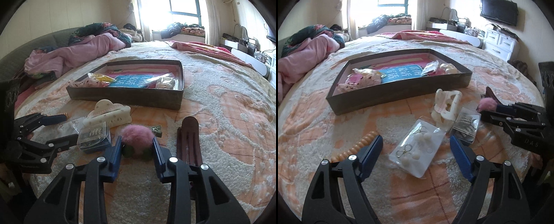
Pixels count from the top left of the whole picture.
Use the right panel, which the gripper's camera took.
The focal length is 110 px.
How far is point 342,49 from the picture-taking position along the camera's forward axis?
2.356ft

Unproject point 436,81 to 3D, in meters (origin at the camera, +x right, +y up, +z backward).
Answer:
(0.038, 0.052, -0.188)

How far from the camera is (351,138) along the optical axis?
125 mm

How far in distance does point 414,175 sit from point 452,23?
2.807m

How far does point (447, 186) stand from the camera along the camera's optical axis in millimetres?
86

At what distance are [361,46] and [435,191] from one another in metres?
0.908

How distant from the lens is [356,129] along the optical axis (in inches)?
5.38

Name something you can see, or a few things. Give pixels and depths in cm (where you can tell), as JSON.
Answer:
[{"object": "earring packet", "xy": [418, 149], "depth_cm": 10.5}, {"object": "bed", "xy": [321, 120]}]

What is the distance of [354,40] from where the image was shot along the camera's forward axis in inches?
44.27

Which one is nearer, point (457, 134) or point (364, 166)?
point (364, 166)

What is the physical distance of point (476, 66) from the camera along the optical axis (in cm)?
35.7

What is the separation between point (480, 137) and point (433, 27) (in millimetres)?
2949

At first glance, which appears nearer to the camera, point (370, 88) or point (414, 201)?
point (414, 201)

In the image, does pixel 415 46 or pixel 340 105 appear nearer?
pixel 340 105

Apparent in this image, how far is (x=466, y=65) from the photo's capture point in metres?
0.349

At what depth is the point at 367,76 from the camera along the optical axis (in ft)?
0.532

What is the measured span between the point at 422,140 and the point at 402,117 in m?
0.055

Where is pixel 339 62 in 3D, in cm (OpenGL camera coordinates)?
(-37.7, 23.7, -38.5)
